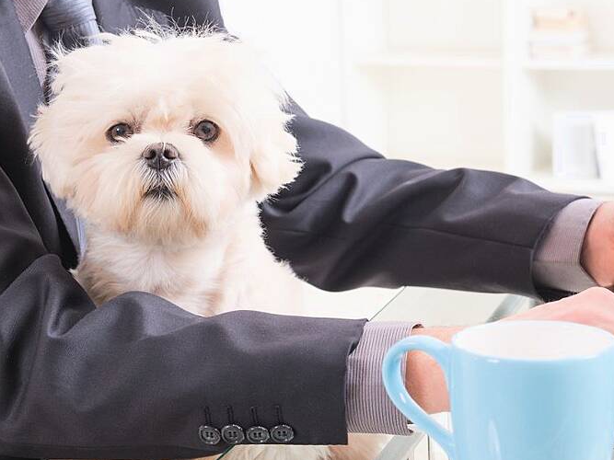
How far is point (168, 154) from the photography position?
95 cm

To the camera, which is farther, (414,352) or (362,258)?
(362,258)

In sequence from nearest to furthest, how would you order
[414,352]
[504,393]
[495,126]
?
[504,393] < [414,352] < [495,126]

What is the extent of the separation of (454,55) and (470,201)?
2186mm

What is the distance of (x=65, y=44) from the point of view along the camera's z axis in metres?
1.15

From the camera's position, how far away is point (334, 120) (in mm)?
3432

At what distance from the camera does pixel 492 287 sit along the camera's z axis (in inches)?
47.9

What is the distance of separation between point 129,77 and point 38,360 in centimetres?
26

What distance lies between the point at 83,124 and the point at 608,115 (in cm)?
235

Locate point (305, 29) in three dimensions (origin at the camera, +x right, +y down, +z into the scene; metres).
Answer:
(-0.01, -0.56, 3.22)

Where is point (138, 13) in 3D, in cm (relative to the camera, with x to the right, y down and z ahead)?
(-19, -25, 130)

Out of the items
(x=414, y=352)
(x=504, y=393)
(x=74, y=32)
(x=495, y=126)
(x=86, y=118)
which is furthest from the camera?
(x=495, y=126)

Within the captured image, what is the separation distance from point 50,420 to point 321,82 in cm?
257

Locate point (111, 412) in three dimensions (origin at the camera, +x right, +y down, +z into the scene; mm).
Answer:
(-137, 128, 807)

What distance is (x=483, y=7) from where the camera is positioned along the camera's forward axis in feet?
11.2

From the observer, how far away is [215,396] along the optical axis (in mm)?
794

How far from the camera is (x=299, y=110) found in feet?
4.72

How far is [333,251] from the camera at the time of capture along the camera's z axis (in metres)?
1.32

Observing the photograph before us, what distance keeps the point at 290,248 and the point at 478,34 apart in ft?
7.35

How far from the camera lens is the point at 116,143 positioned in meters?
0.97

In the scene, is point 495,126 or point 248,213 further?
point 495,126

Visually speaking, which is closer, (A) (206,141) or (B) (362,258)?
(A) (206,141)

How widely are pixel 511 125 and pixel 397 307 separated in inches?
85.4
